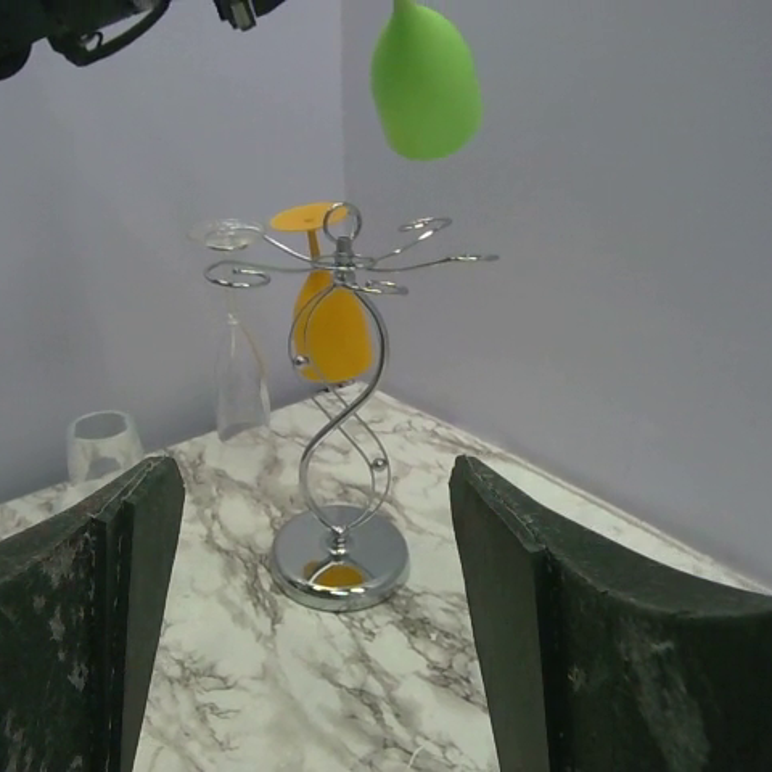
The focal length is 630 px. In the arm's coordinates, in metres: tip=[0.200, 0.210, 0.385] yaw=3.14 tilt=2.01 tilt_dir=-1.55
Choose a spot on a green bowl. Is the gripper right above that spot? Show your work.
Green bowl: pixel (425, 82)
Where the gripper would land: below the image
Error right in the image ≈ 0.064 m
Error up in the image ≈ 0.369 m
Image right, in the arm's axes = (cos(yaw), sin(yaw)) = (cos(3.14), sin(3.14)) = (-1.000, 0.002)
Image up, in the arm's axes = (-sin(yaw), cos(yaw)) = (-0.002, -1.000)
Move = error right × image right + error up × image up = 0.064 × (-1.000, 0.002) + 0.369 × (-0.002, -1.000) = (-0.065, -0.369) m
New position = tip + move = (0.200, 0.210) + (-0.065, -0.369) = (0.135, -0.159) m
Distance to move = √((-0.065)² + (-0.369)²) = 0.375 m
Lined up (within 0.02 m)? 0.375 ≥ 0.02, so no
